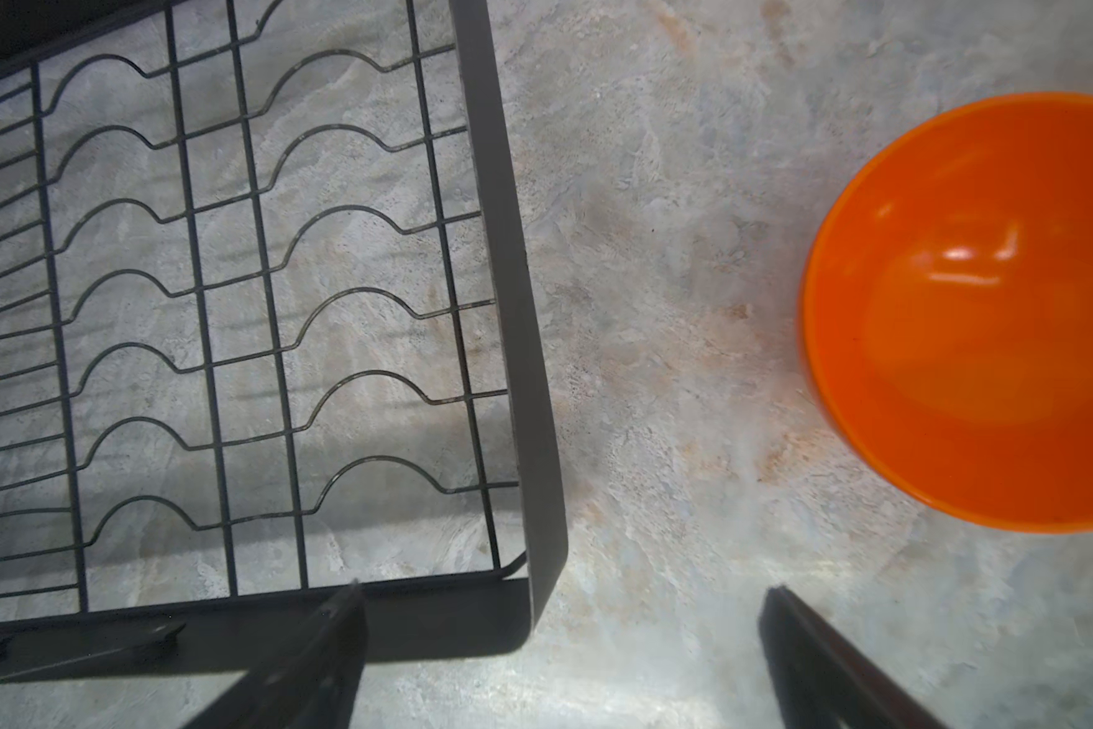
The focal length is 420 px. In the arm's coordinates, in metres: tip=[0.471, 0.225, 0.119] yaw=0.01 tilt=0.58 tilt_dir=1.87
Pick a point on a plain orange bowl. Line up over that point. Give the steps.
Plain orange bowl: at (996, 299)
Going straight down, the gripper lands at: (599, 512)
Gap right in the image ≈ 0.137 m
Gap up in the image ≈ 0.077 m
Image right, in the arm's axes = (cos(yaw), sin(yaw)) = (cos(0.01), sin(0.01)) = (1.000, 0.010)
Image up, in the arm's axes = (-sin(yaw), cos(yaw)) = (-0.010, 1.000)
Move = gap right × image right + gap up × image up = 0.137 × (1.000, 0.010) + 0.077 × (-0.010, 1.000) = (0.136, 0.078) m
New position = tip + move = (0.471, 0.225) + (0.136, 0.078) = (0.607, 0.303) m
Distance to move = √(0.136² + 0.078²) = 0.157 m
Lined up before moving (within 0.02 m)? 0.157 ≥ 0.02, so no
